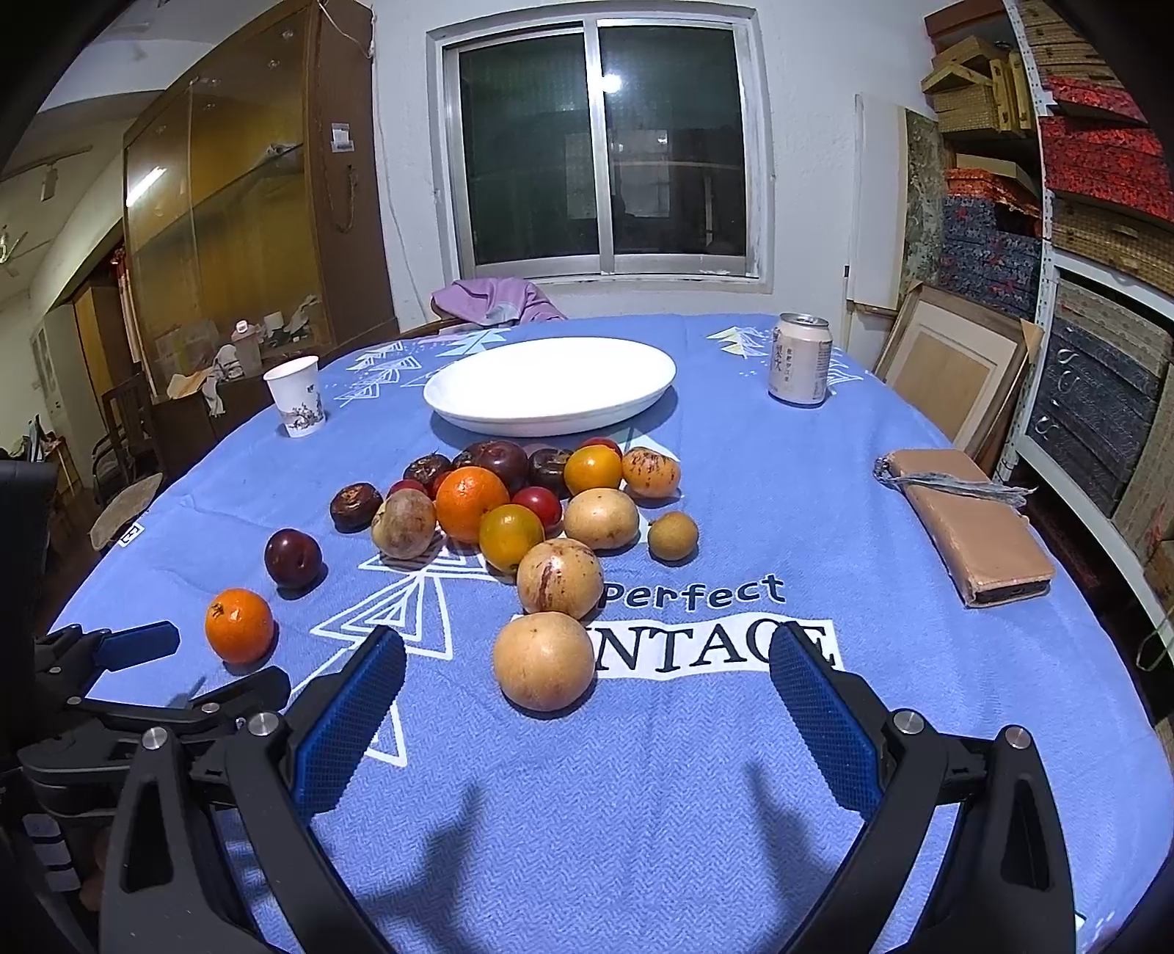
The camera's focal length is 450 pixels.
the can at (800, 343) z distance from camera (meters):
0.396
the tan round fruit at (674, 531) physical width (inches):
1.1
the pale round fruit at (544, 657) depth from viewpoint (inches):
6.8
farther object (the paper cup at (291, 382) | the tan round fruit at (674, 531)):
paper cup
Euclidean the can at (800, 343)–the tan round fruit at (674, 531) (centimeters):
28.0
